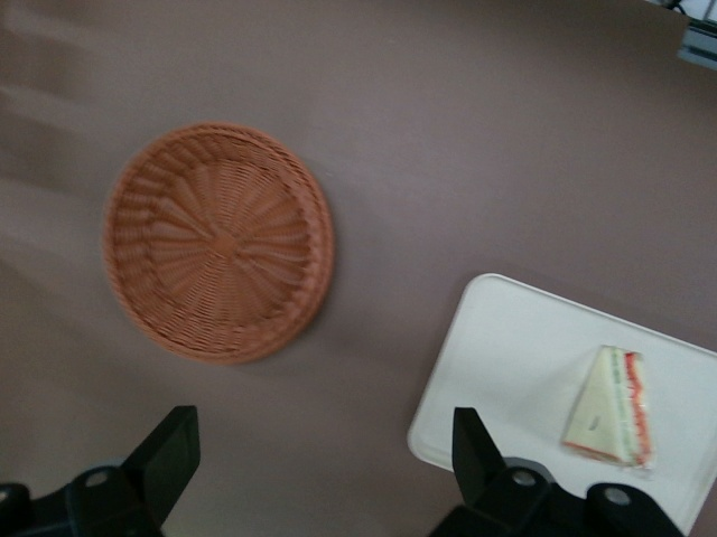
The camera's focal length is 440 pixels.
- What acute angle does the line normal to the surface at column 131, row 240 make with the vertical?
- about 51 degrees
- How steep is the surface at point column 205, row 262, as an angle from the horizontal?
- about 1 degree
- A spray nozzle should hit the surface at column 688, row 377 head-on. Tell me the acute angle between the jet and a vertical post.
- about 1 degree
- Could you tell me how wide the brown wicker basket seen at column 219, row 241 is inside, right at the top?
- about 27.4 cm
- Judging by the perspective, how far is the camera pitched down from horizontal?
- about 84 degrees
